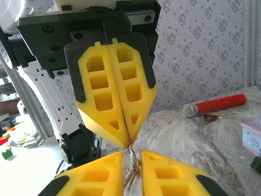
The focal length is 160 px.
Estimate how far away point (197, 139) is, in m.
0.489
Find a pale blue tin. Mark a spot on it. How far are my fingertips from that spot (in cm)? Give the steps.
Where the fingertips would meet: at (132, 158), depth ≈ 9.3 cm
Pale blue tin: at (251, 135), depth ≈ 38.0 cm
Forward = object depth - fingertip depth = 38.0 - 9.3 = 28.7 cm
Right of the fingertips ≈ 28.8 cm
Down from the fingertips ≈ 5.3 cm
Straight-line distance = sqrt(forward^2 + right^2 + down^2) = sqrt(28.7^2 + 28.8^2 + 5.3^2) = 41.0 cm
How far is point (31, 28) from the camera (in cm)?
9.8
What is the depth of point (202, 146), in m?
0.456
